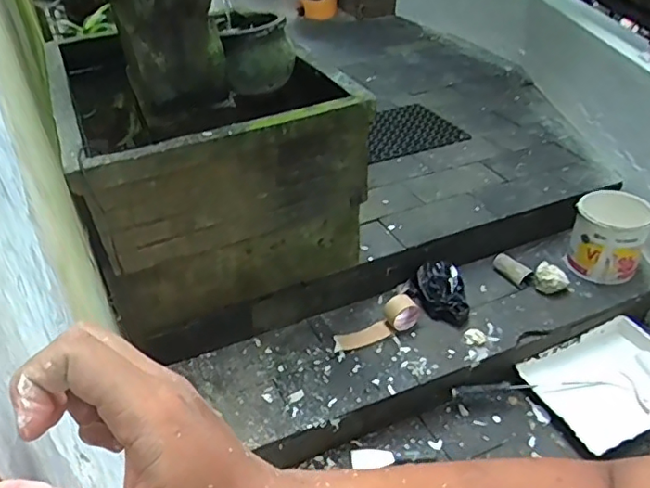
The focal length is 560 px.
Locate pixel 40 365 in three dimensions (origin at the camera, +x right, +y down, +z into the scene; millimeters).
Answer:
(-112, 48, 214)

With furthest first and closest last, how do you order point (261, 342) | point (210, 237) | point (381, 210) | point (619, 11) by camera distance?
point (619, 11) → point (381, 210) → point (261, 342) → point (210, 237)

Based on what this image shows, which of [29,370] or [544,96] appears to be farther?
[544,96]

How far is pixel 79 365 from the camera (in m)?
0.216

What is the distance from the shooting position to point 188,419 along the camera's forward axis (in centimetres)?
22.5

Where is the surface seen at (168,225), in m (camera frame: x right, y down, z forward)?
(-0.316, -0.036, 1.104)

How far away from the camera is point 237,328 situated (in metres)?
1.378

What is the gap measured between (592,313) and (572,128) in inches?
27.71

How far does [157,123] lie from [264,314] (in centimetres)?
53.0

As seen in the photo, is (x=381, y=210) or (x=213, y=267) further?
(x=381, y=210)

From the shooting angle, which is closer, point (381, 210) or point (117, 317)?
point (117, 317)

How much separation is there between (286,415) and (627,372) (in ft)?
2.873

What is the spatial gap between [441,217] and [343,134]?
57.1cm

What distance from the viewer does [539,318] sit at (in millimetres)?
1436

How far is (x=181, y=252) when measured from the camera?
1127 mm

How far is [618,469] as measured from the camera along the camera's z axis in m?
0.361

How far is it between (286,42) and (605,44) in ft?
3.551

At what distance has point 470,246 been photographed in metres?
1.629

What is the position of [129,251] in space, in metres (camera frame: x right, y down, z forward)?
(-0.382, 0.015, 1.067)

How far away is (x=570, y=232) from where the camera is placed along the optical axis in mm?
1556

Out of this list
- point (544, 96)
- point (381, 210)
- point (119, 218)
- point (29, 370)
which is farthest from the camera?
point (544, 96)

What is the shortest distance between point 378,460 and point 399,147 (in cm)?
100.7

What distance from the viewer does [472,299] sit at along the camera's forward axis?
1.510 metres
